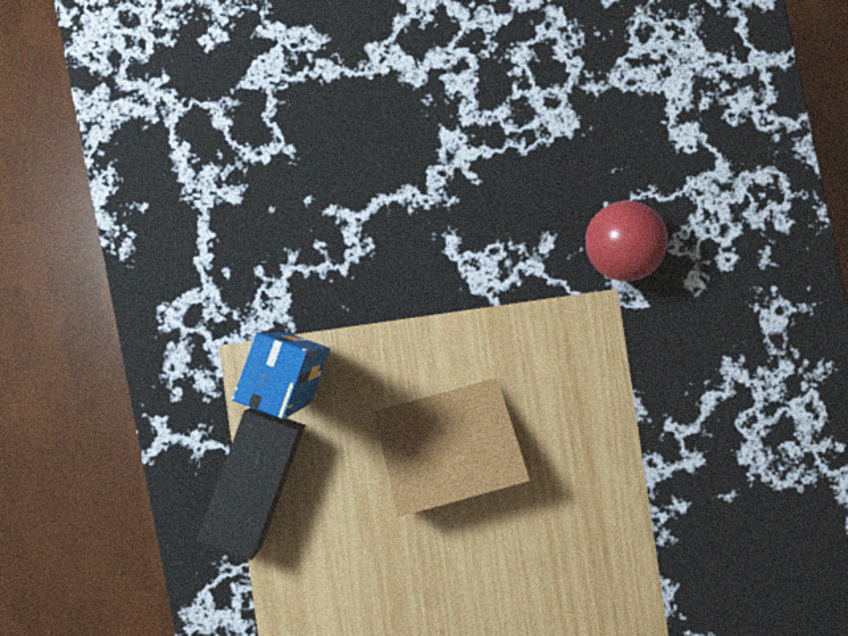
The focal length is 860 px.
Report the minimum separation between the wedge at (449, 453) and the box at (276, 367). roughly 45 millimeters
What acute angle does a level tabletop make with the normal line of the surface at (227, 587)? roughly 90°
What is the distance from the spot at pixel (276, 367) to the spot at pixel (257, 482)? roughly 121 millimeters
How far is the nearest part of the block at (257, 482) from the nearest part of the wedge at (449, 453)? roughly 51 millimeters
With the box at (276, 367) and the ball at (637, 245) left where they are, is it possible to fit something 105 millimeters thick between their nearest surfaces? yes
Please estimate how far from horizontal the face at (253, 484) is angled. roughly 0°
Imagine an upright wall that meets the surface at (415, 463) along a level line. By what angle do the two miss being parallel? roughly 60°
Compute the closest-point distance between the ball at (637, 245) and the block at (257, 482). roughly 236 millimeters
